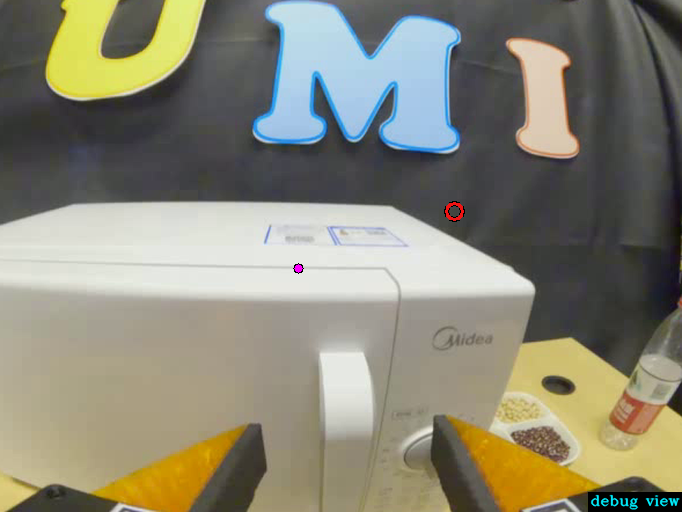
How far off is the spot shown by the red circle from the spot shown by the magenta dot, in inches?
21 inches
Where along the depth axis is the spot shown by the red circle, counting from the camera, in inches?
25 inches
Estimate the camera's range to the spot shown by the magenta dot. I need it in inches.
7 inches
